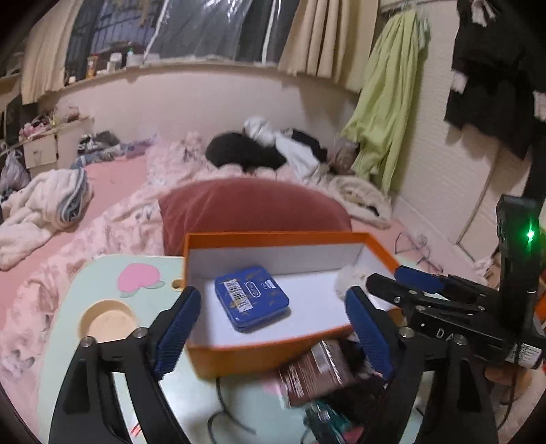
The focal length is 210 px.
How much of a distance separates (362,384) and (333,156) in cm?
121.5

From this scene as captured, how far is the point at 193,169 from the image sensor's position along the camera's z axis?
772mm

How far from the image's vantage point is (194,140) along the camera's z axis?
1012 mm

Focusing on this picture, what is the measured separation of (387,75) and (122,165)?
4.741 feet

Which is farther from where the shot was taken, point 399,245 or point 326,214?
point 399,245

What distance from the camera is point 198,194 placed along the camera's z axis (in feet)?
1.082

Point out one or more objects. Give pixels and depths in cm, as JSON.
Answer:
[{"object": "tin", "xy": [252, 298], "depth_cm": 20.5}]

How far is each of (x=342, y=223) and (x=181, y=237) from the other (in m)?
0.274

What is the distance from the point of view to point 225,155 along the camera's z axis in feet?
3.010

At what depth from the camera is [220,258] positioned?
0.738 ft

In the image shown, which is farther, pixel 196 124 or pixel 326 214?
pixel 196 124

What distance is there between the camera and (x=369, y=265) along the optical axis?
271mm

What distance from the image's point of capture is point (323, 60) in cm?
88.3

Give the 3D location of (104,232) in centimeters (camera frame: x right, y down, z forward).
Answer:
(-39.8, 0.2, 37.9)

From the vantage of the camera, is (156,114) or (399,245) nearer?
(399,245)

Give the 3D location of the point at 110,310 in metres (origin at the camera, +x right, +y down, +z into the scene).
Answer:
(-0.186, 0.089, 0.173)

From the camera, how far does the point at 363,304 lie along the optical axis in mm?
86

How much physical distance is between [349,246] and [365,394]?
0.194 meters
